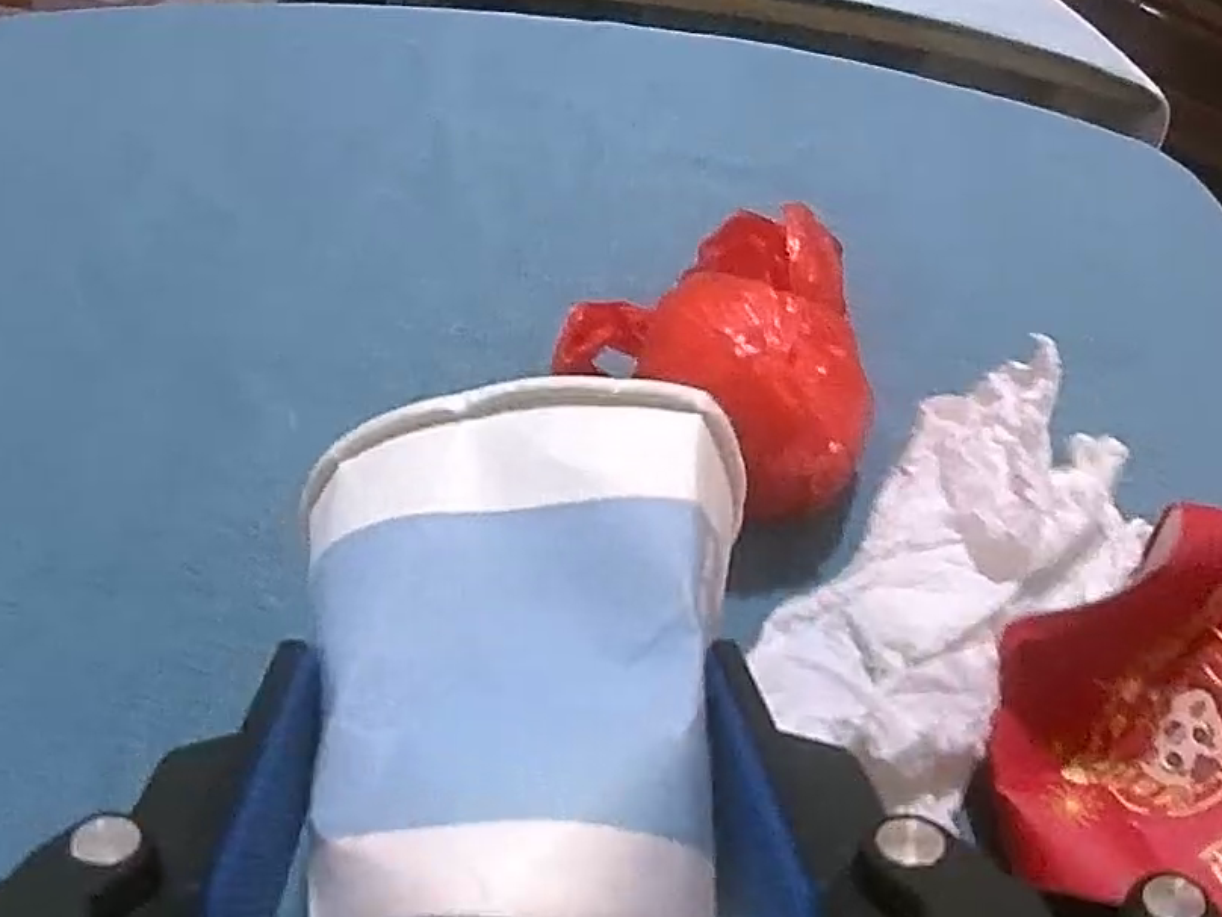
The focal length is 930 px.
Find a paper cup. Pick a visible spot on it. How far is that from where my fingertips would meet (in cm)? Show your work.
Where the fingertips would meet: at (508, 684), depth: about 13.1 cm
Paper cup: at (516, 551), depth: about 11.5 cm
Forward = object depth - fingertip depth = 11.5 - 13.1 = -1.6 cm
Right of the fingertips: about 0.1 cm
Down from the fingertips: about -2.1 cm
Total distance = sqrt(forward^2 + right^2 + down^2) = sqrt((-1.6)^2 + 0.1^2 + (-2.1)^2) = 2.6 cm
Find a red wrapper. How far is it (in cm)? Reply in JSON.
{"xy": [1171, 722], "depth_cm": 12.9}
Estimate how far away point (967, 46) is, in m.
0.48
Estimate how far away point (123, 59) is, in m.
0.37
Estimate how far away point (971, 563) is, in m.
0.16
